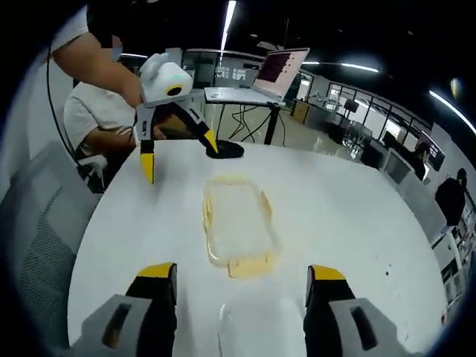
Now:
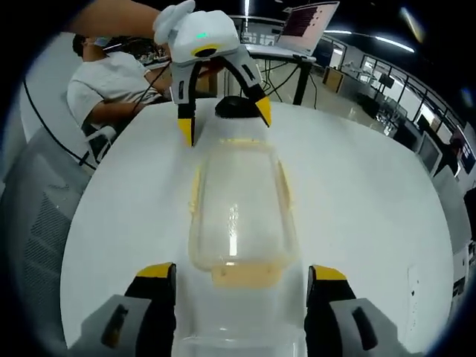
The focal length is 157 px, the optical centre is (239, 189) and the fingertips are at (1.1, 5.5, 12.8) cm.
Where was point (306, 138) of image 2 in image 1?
[278, 172]
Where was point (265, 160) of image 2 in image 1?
[251, 190]
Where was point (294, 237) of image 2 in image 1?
[277, 239]
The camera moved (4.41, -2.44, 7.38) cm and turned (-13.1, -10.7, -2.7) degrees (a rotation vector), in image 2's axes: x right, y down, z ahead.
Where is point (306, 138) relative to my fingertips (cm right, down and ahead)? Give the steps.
In image 1: (278, 172)
Lens distortion: too large to triangulate
Depth: about 27.5 cm
Right of the camera: about 13.1 cm
Down from the camera: about -10.0 cm
From the fingertips = (right, down, depth) - fingertips = (13.1, -10.0, 27.5) - (1.1, 5.5, 12.8) = (12.0, -15.5, 14.7) cm
Is that point where the fingertips would close? no
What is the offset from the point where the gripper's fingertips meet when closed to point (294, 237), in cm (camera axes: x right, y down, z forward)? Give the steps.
In image 1: (277, 239)
Lens distortion: small
With the camera's turn undone = (277, 239) rotated by (13.1, 10.7, 2.7) degrees = (306, 206)
Disparity in y = 206 - 237 = -31 px
Pixels from centre = 206 - 189 = 17 px
Depth = (focal length * move down - pixels from centre * move ahead) / disparity = (157 * (-2.44) - 17 * 7.38) / (-31) = (-383.08 - 125.46) / (-31) = -508.54 / (-31) = 16.4 cm
Right of the camera: about 6.2 cm
Down from the camera: about 5.4 cm
From the fingertips = (right, down, depth) - fingertips = (6.2, 5.4, 16.4) - (1.1, 5.5, 12.8) = (5.1, -0.1, 3.6) cm
Is that point where the fingertips would close? no
